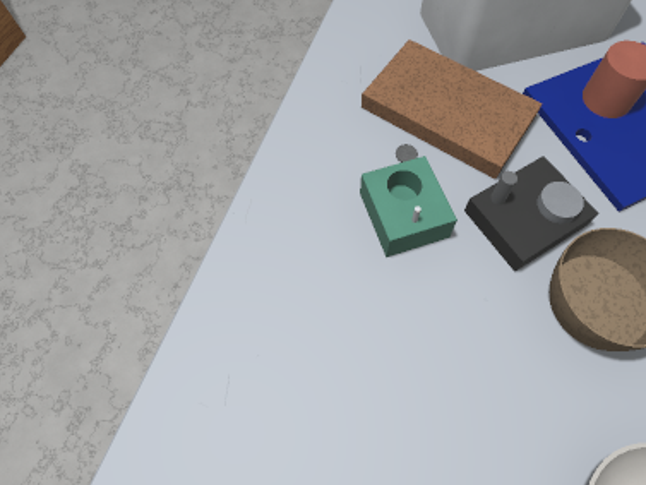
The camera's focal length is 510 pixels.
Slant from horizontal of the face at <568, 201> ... 0 deg
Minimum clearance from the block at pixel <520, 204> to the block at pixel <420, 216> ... 0.023 metres
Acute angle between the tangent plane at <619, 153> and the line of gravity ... 90 deg
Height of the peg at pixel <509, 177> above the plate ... 0.033 metres
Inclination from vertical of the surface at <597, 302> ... 90 deg
